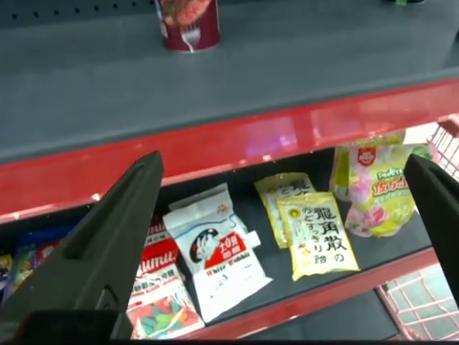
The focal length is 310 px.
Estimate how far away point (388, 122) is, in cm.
30.3
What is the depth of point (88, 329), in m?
0.061
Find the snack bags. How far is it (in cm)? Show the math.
Position in the image: (316, 230)
Edge pixels: (287, 238), (344, 226)
Span in the image = √((344 - 287)² + (238 - 226)²) = 58 px
Real span ≈ 12.6 cm
Depth = focal length × real span / span in the image = 310 × 12.6 / 58 = 67.3 cm
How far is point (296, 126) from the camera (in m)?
0.276
